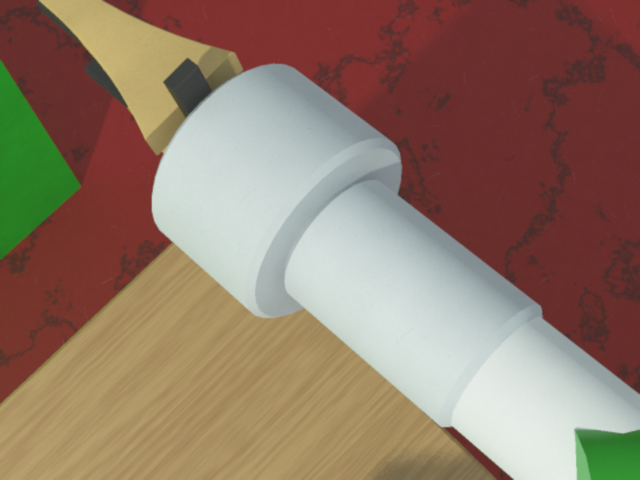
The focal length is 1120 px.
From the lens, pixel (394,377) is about 36.0 cm away.
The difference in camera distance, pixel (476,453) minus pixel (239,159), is 94.9 cm.
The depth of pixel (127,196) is 138.7 cm.
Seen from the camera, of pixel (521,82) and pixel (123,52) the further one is pixel (521,82).
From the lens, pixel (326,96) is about 39.1 cm away.
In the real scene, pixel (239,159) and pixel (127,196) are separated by 104.2 cm, point to point.
